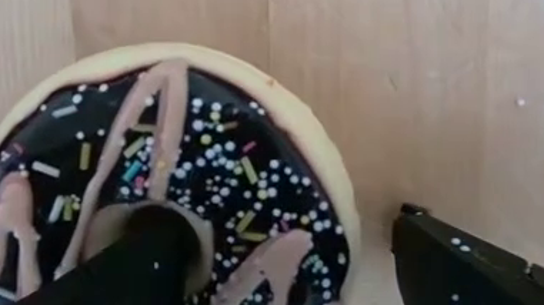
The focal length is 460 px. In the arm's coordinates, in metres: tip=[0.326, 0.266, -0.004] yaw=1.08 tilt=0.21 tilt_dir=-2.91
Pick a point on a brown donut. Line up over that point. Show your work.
Brown donut: pixel (160, 207)
Spot straight below the gripper: (289, 223)
Error right in the image ≈ -0.022 m
Error up in the image ≈ 0.012 m
Image right, in the arm's axes = (cos(yaw), sin(yaw)) = (cos(1.08), sin(1.08)) = (0.471, 0.882)
Image up, in the arm's axes = (-sin(yaw), cos(yaw)) = (-0.882, 0.471)
Move = error right · image right + error up · image up = -0.022 · (0.471, 0.882) + 0.012 · (-0.882, 0.471) = (-0.021, -0.014) m
New position = tip + move = (0.326, 0.266) + (-0.021, -0.014) = (0.305, 0.252) m
Length of the move = √((-0.021)² + (-0.014)²) = 0.025 m
Already lined up (within 0.02 m)? 0.025 ≥ 0.02, so no
